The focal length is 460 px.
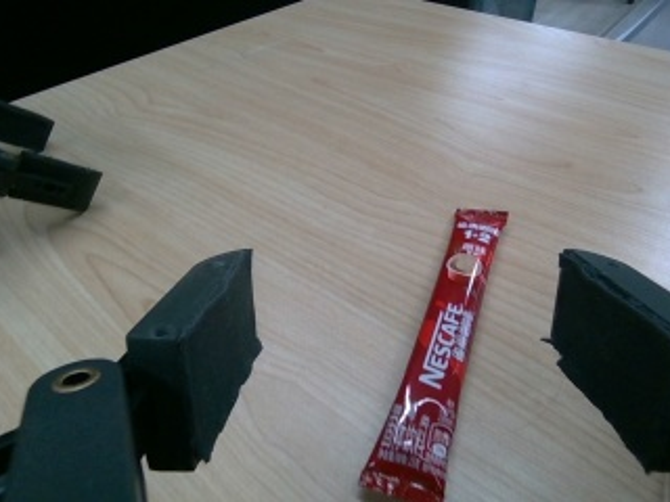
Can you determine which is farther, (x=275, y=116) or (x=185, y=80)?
(x=185, y=80)

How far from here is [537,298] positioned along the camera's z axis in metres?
0.203

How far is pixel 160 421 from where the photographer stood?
71 mm

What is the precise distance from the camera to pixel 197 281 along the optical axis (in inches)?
3.33

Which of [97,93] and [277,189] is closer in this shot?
[277,189]

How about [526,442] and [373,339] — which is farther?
[373,339]

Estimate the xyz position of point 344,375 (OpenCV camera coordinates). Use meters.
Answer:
(0.004, 0.049, 0.181)

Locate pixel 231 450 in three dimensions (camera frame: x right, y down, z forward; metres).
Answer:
(-0.036, 0.070, 0.162)

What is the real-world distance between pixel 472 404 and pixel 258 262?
12.0 centimetres

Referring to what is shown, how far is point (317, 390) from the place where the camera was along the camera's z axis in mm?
177

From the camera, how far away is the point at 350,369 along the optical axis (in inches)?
7.19

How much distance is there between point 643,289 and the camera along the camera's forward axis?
0.248 ft

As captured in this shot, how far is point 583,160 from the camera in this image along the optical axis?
27.9 cm

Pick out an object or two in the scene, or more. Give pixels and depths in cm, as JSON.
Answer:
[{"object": "table", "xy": [365, 116], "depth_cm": 33.1}]

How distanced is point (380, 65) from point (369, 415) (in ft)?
1.049

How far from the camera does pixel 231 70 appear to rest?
1.314 feet

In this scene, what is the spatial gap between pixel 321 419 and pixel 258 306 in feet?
0.204

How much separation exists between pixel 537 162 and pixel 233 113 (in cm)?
21.7
